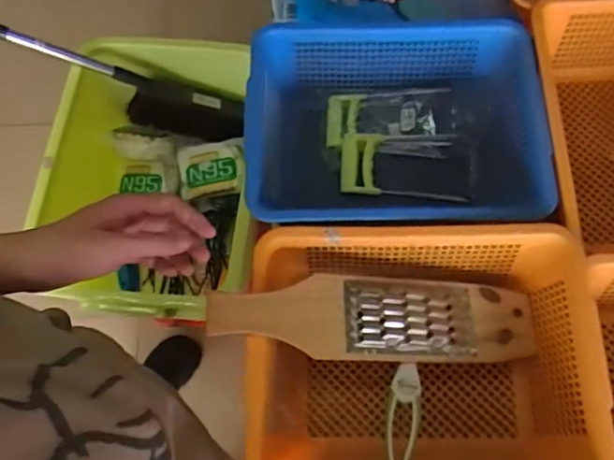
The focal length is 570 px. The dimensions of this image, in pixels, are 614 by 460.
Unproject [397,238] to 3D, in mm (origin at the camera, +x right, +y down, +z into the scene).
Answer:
(105, 10, 668)

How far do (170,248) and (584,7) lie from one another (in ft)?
2.143

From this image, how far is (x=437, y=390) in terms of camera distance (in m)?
0.717

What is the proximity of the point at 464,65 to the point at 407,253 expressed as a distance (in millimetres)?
306

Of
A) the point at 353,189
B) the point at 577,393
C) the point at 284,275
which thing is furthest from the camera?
the point at 353,189

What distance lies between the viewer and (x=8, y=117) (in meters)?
1.816

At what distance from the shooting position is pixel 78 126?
115.6cm

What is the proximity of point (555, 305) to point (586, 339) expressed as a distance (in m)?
0.051

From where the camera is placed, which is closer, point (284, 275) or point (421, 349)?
point (421, 349)

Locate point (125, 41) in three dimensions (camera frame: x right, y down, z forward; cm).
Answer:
(-34.7, -36.1, 109.6)

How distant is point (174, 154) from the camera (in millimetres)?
1186

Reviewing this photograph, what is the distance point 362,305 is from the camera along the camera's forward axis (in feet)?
2.119

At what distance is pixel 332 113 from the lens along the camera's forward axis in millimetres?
840

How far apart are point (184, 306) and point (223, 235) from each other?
0.270 m

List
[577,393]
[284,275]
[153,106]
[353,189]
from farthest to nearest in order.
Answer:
1. [153,106]
2. [353,189]
3. [284,275]
4. [577,393]

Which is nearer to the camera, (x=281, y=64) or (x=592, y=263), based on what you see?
(x=592, y=263)

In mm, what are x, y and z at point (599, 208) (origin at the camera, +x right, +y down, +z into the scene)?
(434, -31, 849)

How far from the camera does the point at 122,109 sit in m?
1.160

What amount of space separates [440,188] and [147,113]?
654 millimetres

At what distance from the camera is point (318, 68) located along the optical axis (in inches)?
32.65

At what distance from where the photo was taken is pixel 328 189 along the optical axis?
816 millimetres

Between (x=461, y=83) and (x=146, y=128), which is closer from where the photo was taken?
(x=461, y=83)

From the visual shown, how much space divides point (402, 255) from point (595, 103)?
16.43 inches
